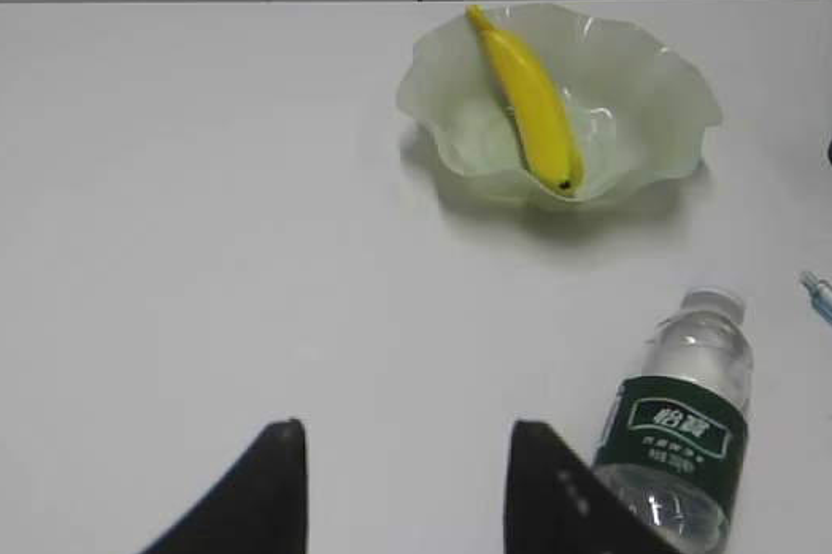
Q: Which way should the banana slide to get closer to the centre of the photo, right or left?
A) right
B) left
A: B
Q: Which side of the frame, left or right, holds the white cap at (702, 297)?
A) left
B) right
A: B
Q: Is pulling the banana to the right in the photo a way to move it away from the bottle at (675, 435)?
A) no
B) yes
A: A
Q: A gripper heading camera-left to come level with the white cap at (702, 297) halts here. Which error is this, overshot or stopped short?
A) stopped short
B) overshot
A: B
